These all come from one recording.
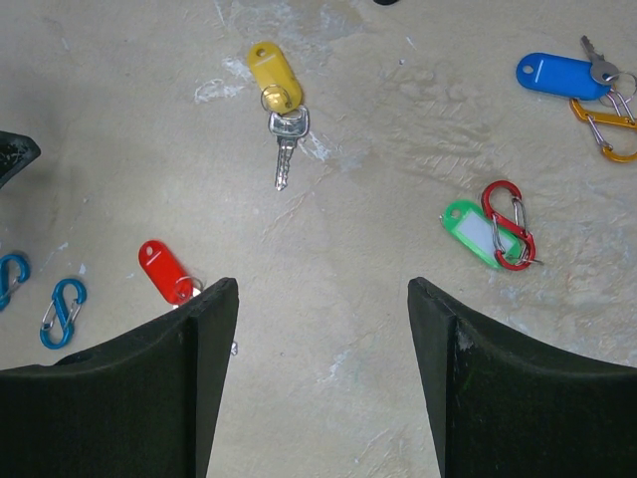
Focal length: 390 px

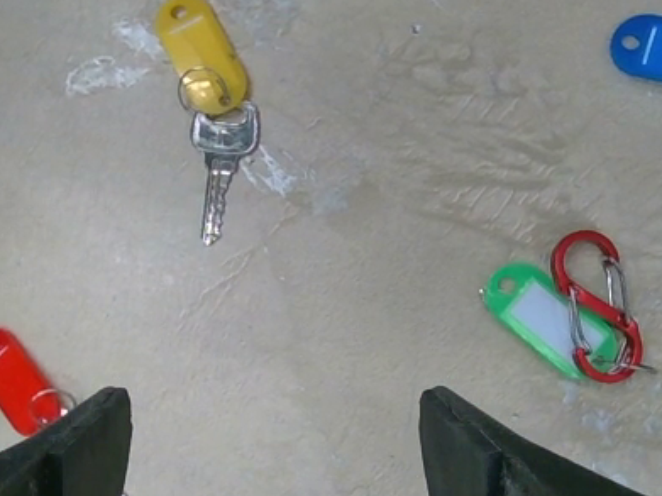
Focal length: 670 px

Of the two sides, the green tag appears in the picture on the right.
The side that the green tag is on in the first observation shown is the right.
